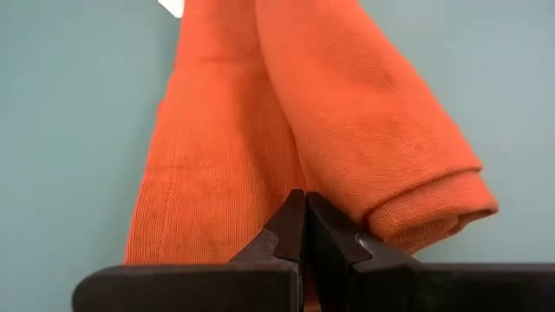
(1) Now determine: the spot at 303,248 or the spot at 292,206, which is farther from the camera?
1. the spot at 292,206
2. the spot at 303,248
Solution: 1
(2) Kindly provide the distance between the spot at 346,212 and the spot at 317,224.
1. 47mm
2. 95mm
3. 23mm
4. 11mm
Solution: 4
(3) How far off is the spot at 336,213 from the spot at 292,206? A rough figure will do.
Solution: 14mm
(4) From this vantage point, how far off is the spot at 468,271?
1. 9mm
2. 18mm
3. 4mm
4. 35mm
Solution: 4
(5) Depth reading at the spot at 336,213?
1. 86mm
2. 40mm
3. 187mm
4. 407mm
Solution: 1
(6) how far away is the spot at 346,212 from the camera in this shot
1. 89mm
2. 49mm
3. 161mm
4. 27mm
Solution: 1
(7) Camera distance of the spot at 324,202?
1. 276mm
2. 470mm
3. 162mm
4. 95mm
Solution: 4
